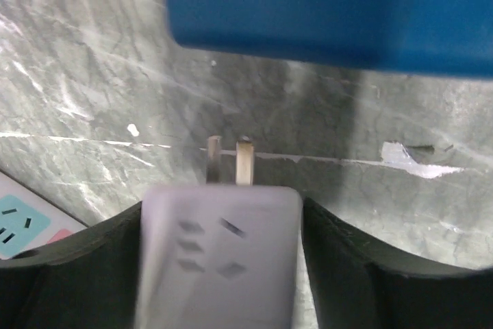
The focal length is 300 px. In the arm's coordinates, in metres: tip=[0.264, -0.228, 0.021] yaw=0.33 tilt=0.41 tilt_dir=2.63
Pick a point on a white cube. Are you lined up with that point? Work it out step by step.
White cube: at (218, 260)
Spot straight below the gripper: (231, 201)
Gap right in the image ~ 0.010 m, ignoring height (the point only appears left of the landing spot because of the viewpoint)
Gap up in the image ~ 0.006 m, ignoring height (the point only appears below the landing spot because of the viewpoint)
Image right, in the arm's axes = (cos(yaw), sin(yaw)) = (cos(0.33), sin(0.33)) = (0.946, 0.324)
Image up, in the arm's axes = (-sin(yaw), cos(yaw)) = (-0.324, 0.946)
Move = gap right * image right + gap up * image up = 0.010 * (0.946, 0.324) + 0.006 * (-0.324, 0.946) = (0.008, 0.009) m
Target = tip + move = (0.264, -0.228) + (0.008, 0.009) = (0.272, -0.219) m
Distance to move = sqrt(0.008**2 + 0.009**2) = 0.012 m
Lined up (within 0.02 m)? 0.012 < 0.02, so yes
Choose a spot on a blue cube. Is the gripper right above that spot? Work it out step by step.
Blue cube: at (344, 34)
Spot straight below the gripper: (231, 201)
Gap right in the image ~ 0.040 m
Gap up in the image ~ 0.089 m
Image right, in the arm's axes = (cos(yaw), sin(yaw)) = (cos(0.33), sin(0.33)) = (0.946, 0.324)
Image up, in the arm's axes = (-sin(yaw), cos(yaw)) = (-0.324, 0.946)
Move = gap right * image right + gap up * image up = 0.040 * (0.946, 0.324) + 0.089 * (-0.324, 0.946) = (0.009, 0.097) m
Target = tip + move = (0.264, -0.228) + (0.009, 0.097) = (0.273, -0.131) m
Distance to move = sqrt(0.009**2 + 0.097**2) = 0.097 m
Lined up (within 0.02 m)? 0.097 >= 0.02, so no
